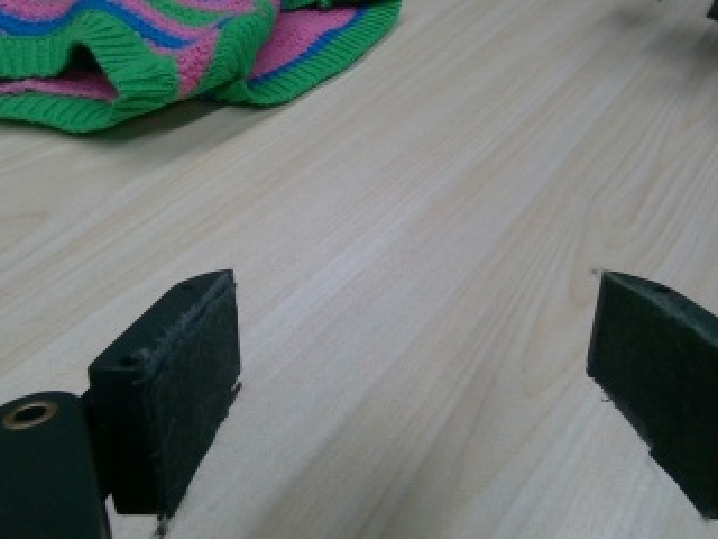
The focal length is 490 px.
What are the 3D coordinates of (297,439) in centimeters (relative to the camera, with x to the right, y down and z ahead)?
(-1.7, 4.8, 13.7)

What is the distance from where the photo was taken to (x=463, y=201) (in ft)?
0.668

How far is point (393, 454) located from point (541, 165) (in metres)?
0.152

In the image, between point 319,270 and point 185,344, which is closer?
point 185,344

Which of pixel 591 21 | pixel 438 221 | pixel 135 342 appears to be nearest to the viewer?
pixel 135 342

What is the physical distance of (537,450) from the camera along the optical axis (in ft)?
0.463

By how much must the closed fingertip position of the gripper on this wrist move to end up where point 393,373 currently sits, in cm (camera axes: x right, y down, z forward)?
(-0.2, 2.5, 3.9)

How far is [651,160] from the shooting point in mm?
233

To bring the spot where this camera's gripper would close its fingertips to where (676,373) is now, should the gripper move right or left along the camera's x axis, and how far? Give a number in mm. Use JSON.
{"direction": "right", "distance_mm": 35}

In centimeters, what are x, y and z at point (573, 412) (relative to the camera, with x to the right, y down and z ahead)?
(6.7, 4.4, 14.9)

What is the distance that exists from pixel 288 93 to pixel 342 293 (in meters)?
0.117

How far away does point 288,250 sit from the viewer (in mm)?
179

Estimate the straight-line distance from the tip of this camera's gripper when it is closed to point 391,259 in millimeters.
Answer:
69

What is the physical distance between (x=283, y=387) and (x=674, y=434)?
0.338ft

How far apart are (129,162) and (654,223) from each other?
22.1cm

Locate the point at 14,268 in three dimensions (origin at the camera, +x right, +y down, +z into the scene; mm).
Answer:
(-113, 0, 163)

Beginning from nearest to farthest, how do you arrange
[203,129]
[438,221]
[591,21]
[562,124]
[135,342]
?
[135,342], [438,221], [203,129], [562,124], [591,21]

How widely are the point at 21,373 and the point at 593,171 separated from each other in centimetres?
23.4

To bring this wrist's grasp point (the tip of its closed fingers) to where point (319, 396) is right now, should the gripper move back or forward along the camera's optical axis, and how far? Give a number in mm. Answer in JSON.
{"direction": "forward", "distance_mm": 33}

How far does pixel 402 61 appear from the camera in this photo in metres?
0.268

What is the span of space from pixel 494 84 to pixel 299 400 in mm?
204

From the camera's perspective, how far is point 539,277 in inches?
7.14

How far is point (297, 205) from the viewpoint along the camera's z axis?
19.3 centimetres

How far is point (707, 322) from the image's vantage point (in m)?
0.070

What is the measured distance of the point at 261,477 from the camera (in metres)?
0.130

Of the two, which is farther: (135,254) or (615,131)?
(615,131)

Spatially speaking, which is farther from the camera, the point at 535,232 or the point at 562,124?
the point at 562,124
